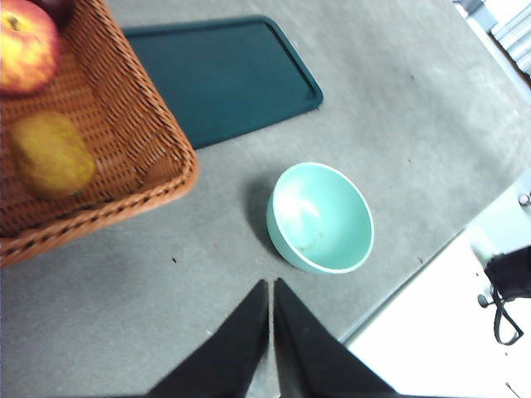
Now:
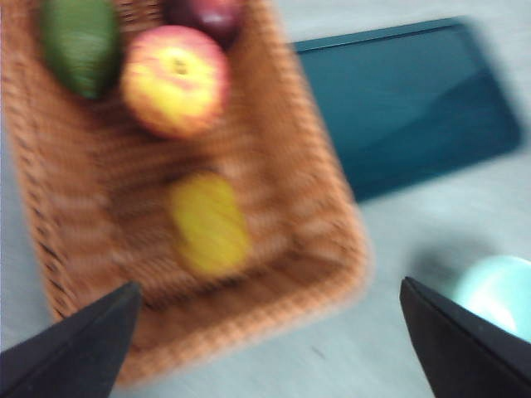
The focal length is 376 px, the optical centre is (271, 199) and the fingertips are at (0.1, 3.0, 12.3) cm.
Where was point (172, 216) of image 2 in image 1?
[17, 142]
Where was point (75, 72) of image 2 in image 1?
out of view
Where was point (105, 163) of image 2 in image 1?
out of view
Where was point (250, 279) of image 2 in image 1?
[103, 204]
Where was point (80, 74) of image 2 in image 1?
out of view
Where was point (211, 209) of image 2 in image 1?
[54, 134]
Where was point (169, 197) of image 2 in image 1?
[14, 129]
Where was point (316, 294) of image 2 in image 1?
[160, 194]
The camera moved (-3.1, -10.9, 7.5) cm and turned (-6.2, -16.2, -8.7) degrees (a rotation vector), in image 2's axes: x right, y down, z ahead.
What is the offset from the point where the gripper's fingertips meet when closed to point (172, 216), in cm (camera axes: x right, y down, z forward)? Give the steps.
Same point in image 1: (17, 142)
Lens distortion: small
With the camera's turn undone = (17, 142) rotated by (6.2, 16.2, 8.7) degrees = (158, 83)
Parallax in y = 83 - 216 = -133 px
Pixels from centre = 83 - 199 = -116 px
Depth = (focal length * move down - pixels from centre * move ahead) / parallax = (376 * (-10.9) - (-116) * 7.5) / (-133) = (-4098.4 - (-870)) / (-133) = -3228.4 / (-133) = 24.3 cm
Right of the camera = (x - centre x) * depth / focal length = (172 - 271) * 24.3 / 376 = -6.4 cm
Down from the camera = (y - centre y) * depth / focal length = (216 - 199) * 24.3 / 376 = 1.1 cm
From the fingertips = (right, down, depth) - fingertips = (-6.4, 1.1, 24.3) - (0.1, 3.0, 12.3) = (-6.5, -1.9, 12.0) cm
Would closing now pinch that exact spot? no
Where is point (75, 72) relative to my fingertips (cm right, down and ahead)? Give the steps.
Same point in image 1: out of view, so can't triangulate
Estimated depth ≈ 25.6 cm
Right of the camera ≈ -13.2 cm
Down from the camera ≈ -8.6 cm
From the fingertips = (right, down, depth) - fingertips = (-13.2, -8.6, 25.6) - (0.1, 3.0, 12.3) = (-13.3, -11.6, 13.3) cm
Would closing now pinch that exact spot? no
